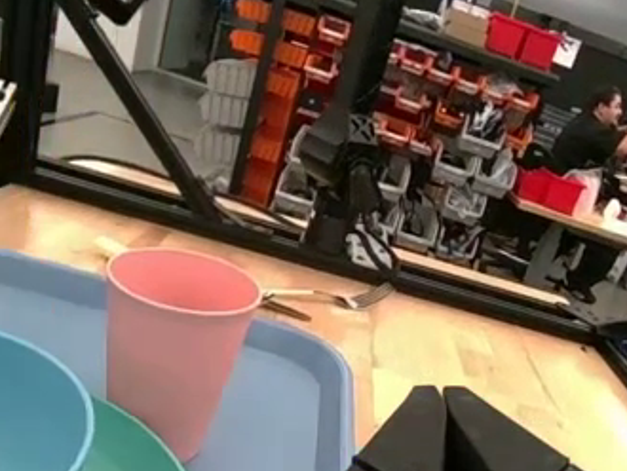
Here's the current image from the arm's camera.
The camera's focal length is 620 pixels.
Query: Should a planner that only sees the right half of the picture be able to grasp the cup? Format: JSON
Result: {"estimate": "no"}
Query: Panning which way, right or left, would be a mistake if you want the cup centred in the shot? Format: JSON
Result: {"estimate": "right"}
